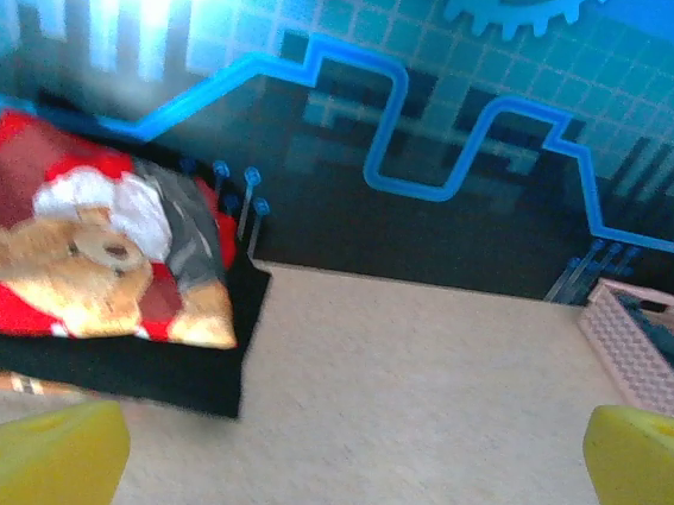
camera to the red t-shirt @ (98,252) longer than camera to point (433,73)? Nope.
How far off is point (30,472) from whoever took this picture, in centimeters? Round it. Looks like 7 centimeters.
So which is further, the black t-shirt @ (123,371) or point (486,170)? Point (486,170) is more distant.
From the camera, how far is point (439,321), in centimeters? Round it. Roughly 64 centimeters from the viewpoint.
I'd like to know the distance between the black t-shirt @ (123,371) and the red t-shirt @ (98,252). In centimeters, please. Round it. ~10 centimeters
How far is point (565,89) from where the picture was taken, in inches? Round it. Depth: 21 inches.
